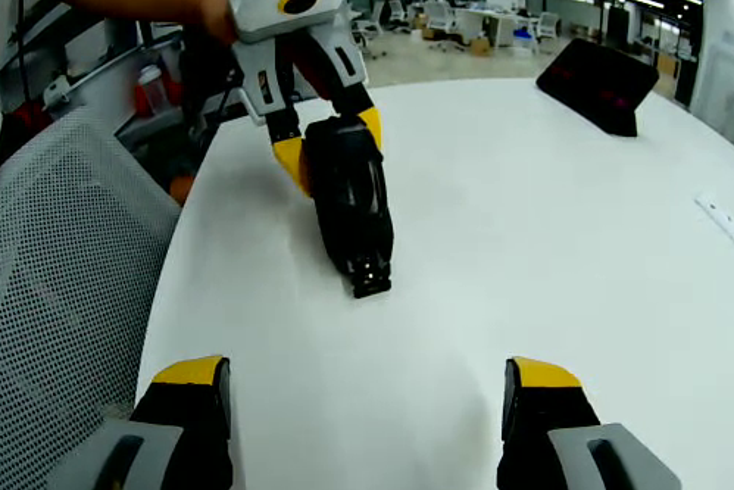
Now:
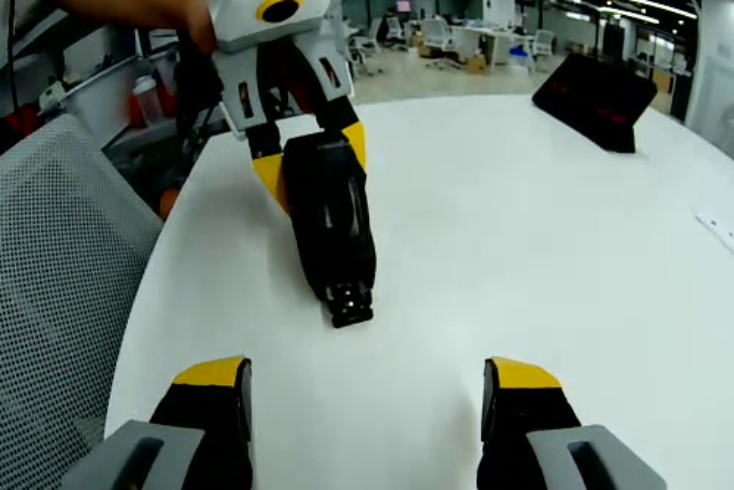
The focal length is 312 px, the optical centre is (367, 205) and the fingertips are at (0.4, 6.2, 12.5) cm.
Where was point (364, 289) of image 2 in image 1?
[382, 262]
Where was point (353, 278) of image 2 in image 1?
[372, 253]
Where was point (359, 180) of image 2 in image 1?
[377, 161]
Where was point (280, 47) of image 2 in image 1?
[297, 38]
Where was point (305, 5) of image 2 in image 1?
out of view
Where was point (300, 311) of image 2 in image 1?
[322, 284]
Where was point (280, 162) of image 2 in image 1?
[300, 145]
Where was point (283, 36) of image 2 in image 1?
[301, 27]
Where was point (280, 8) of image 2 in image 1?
[300, 0]
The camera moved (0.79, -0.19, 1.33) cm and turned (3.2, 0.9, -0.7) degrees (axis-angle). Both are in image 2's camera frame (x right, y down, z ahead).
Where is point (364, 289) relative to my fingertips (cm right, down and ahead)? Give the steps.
Match in image 1: (382, 262)
Lens distortion: too large to triangulate
Depth ≈ 17.8 cm
Right of the camera = (x - centre x) * depth / focal length = (364 - 367) * 17.8 / 312 = -0.2 cm
Down from the camera = (y - centre y) * depth / focal length = (289 - 205) * 17.8 / 312 = 4.8 cm
Offset = (right, down, depth) - fingertips = (-0.2, 4.8, 17.8) - (0.4, 6.2, 12.5) = (-0.6, -1.4, 5.3) cm
If I closed now, would that point be between the fingertips? no
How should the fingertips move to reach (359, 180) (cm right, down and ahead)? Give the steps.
Match in image 1: (377, 161)
Lens distortion: small
Without the rotation = (377, 161) rotated by (-3.2, -0.9, 0.7) degrees = (372, 179)
Disparity in x = 372 - 359 = 13 px
Pixels from centre = 372 - 367 = 5 px
Depth = (focal length * move right - pixels from centre * move ahead) / disparity = (312 * 0.79 - 5 * 1.33) / 13 = (246.48 - 6.65) / 13 = 239.83 / 13 = 18.4 cm
Right of the camera = (x - centre x) * depth / focal length = (359 - 367) * 18.4 / 312 = -0.5 cm
Down from the camera = (y - centre y) * depth / focal length = (180 - 205) * 18.4 / 312 = -1.5 cm
Offset = (right, down, depth) - fingertips = (-0.5, -1.5, 18.4) - (0.4, 6.2, 12.5) = (-0.9, -7.7, 5.9) cm
If I closed now, would that point be between the fingertips? no
